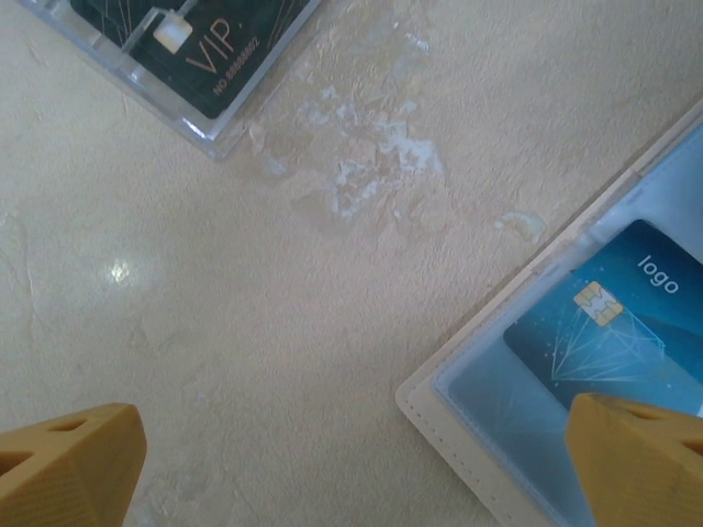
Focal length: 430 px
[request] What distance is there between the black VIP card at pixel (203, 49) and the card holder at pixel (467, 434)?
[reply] Roughly 6.0 inches.
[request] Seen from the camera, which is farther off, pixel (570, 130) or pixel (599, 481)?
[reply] Pixel (570, 130).
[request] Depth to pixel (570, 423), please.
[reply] Roughly 3.7 inches.
